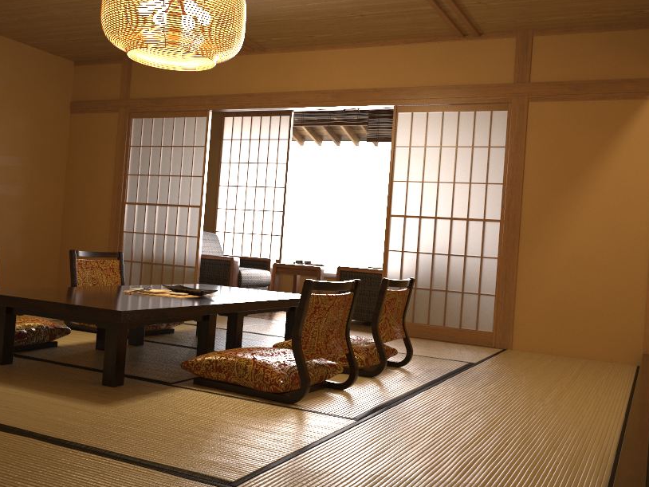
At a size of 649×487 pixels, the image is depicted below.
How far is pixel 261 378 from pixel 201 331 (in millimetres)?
795

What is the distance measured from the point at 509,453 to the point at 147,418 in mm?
1331

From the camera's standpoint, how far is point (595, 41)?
210 inches

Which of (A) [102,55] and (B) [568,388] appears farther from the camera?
(A) [102,55]

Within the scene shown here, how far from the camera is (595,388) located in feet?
13.3

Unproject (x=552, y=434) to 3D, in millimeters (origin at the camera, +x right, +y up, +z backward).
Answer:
(916, -770, -2867)

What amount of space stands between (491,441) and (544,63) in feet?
12.1

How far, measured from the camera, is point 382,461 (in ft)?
7.64

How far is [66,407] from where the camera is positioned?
2.72 meters

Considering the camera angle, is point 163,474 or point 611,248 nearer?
point 163,474

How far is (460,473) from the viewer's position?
2.28 metres

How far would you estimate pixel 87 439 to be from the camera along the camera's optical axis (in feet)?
7.63

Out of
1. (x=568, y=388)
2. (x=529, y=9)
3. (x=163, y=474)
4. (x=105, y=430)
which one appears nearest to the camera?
(x=163, y=474)

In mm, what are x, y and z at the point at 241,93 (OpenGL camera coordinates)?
(-781, 1419, -6665)

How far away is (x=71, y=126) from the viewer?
7580 millimetres

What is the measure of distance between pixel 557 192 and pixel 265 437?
12.1 ft

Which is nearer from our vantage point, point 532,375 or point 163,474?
point 163,474

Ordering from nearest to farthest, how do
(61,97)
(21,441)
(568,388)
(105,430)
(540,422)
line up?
(21,441) < (105,430) < (540,422) < (568,388) < (61,97)

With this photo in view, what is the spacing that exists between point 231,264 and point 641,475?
5.33 meters

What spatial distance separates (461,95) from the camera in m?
5.74

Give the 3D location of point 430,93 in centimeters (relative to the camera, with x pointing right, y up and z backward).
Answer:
(88, 124, -585)

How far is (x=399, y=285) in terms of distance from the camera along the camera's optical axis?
13.1 ft

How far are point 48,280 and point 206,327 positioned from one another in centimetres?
434
